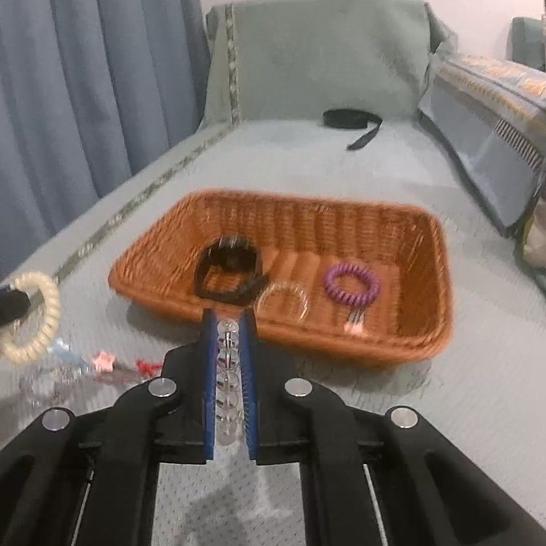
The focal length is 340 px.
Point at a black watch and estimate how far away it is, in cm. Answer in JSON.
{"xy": [234, 254], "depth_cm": 32.9}
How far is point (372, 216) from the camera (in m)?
0.342
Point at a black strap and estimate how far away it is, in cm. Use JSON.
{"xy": [348, 119], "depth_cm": 93.3}
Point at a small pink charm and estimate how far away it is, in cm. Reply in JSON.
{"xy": [105, 360], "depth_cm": 28.1}
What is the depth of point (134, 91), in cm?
83.3
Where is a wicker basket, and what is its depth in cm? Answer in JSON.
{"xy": [299, 234], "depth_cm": 38.0}
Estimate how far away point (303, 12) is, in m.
0.950
